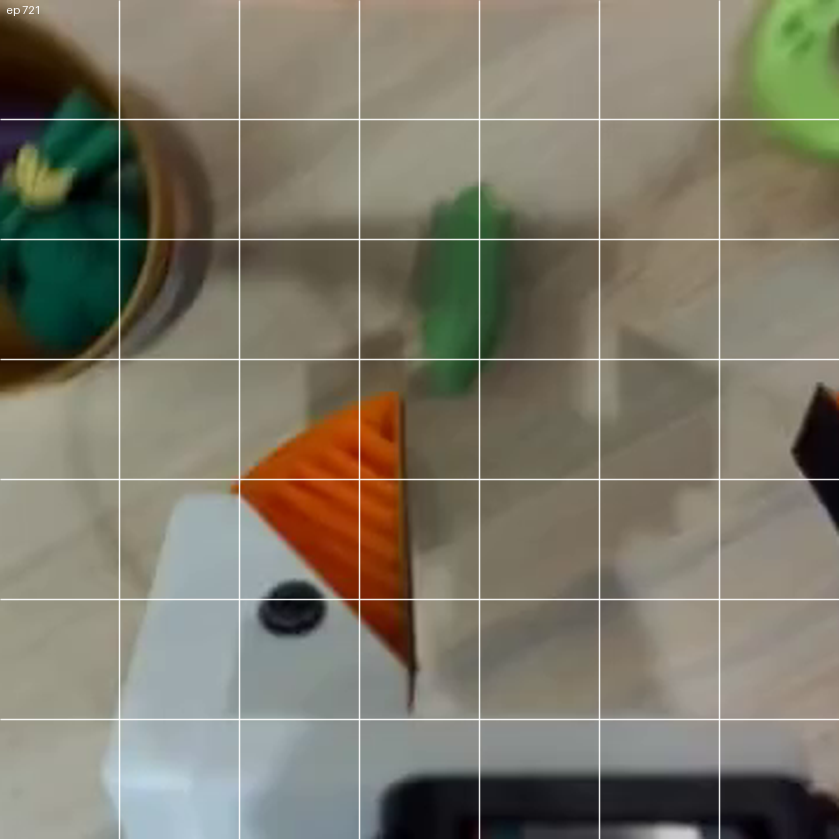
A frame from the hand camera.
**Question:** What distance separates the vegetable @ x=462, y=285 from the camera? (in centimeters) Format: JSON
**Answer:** {"result_cm": 36.0}

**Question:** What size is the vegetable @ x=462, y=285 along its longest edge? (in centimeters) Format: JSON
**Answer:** {"result_cm": 9.2}

